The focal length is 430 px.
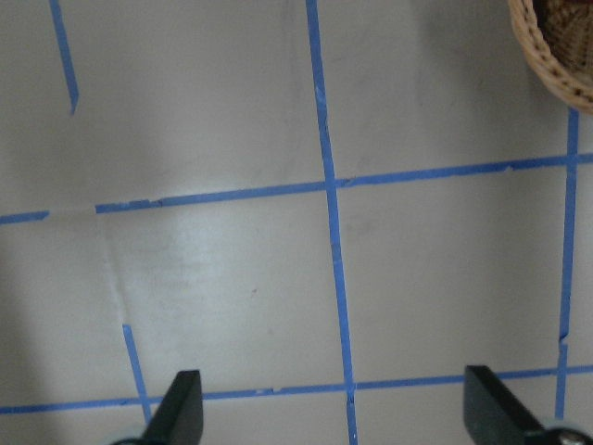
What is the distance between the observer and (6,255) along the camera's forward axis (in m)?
0.475

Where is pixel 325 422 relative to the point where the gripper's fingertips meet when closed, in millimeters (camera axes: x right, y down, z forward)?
(21, 181, 354)

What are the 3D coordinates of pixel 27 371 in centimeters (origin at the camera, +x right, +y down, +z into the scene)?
(-32.5, 17.8, 51.4)

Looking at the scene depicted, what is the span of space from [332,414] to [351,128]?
13.09 inches

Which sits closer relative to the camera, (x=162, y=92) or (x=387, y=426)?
(x=162, y=92)

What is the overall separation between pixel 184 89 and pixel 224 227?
0.470 feet

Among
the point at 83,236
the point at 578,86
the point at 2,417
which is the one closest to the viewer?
the point at 578,86

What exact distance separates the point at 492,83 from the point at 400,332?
0.272 meters

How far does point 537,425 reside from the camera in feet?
0.370

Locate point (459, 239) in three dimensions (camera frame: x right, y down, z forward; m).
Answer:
(0.167, 0.018, 0.448)

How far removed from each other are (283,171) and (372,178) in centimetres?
8.9

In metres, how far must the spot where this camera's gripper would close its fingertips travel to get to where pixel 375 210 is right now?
0.300

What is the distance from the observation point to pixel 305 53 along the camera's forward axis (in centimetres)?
40.7

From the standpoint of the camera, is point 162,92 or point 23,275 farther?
point 23,275

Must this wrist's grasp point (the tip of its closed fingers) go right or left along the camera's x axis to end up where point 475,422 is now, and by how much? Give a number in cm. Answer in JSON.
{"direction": "right", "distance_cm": 4.4}

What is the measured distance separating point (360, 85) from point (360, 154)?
6.5 cm

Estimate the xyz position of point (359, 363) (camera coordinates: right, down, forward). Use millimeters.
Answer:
(70, 161, 491)

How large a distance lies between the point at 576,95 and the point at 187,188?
0.357 metres

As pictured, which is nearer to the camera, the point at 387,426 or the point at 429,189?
the point at 429,189

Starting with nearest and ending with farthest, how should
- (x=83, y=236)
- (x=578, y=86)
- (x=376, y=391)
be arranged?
(x=578, y=86)
(x=83, y=236)
(x=376, y=391)

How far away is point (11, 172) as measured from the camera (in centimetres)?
45.0

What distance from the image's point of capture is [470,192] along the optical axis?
1.425 ft

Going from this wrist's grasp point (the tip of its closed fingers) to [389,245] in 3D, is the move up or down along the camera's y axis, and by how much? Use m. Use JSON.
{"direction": "up", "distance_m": 0.034}

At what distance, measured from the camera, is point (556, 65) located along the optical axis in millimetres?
331

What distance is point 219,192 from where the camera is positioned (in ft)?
1.462

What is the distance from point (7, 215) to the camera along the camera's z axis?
0.463 metres

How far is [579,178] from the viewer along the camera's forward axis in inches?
16.77
